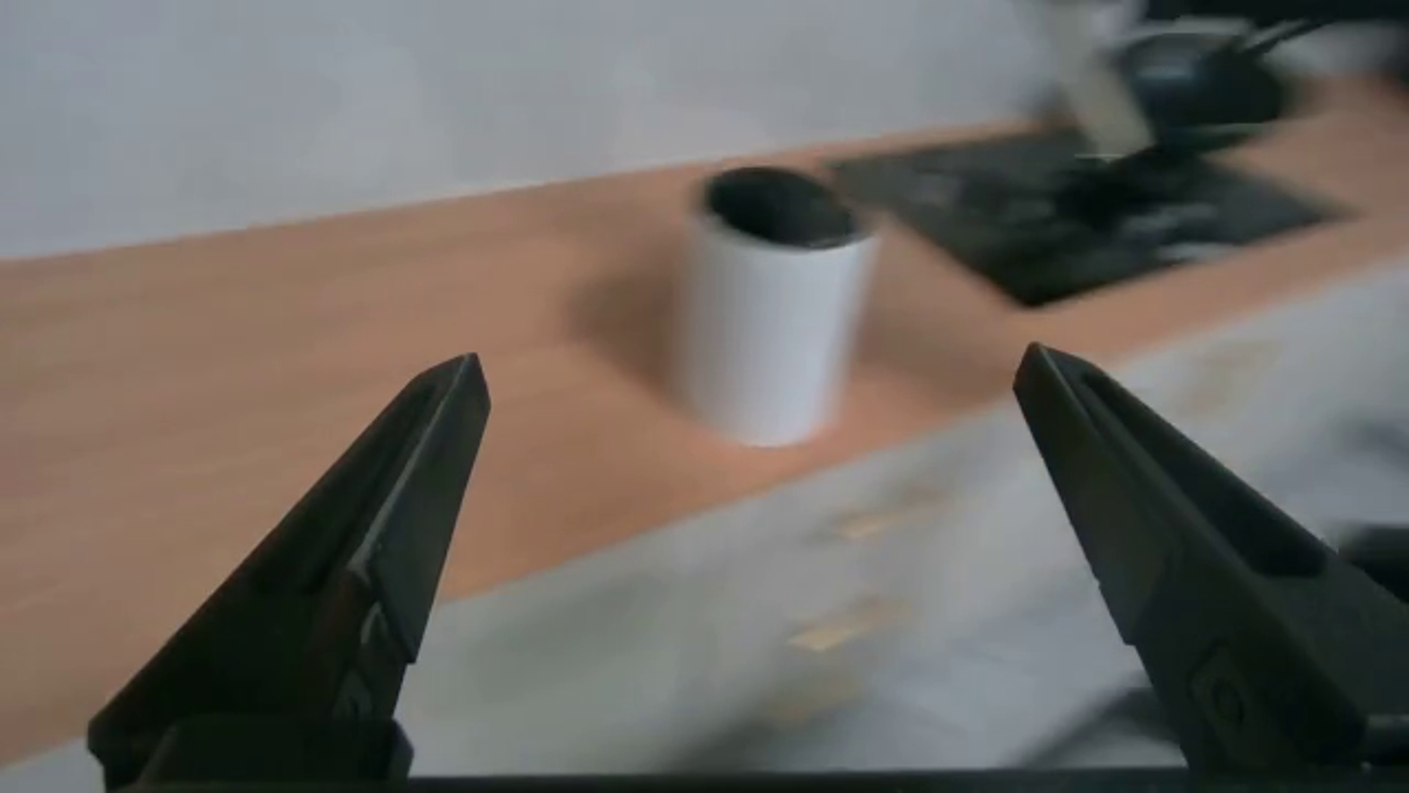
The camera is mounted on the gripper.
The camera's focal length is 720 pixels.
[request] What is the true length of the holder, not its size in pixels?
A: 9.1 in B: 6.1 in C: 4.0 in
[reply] A
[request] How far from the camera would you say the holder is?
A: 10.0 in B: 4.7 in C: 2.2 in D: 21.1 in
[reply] D
